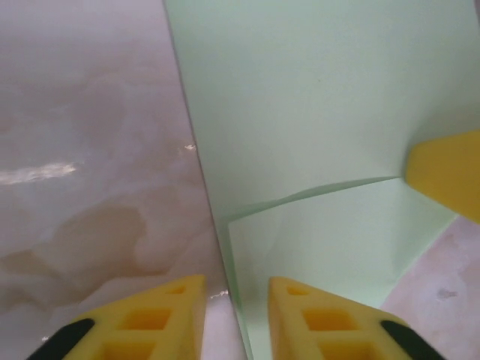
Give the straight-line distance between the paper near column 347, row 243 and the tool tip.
About 5.3 cm.
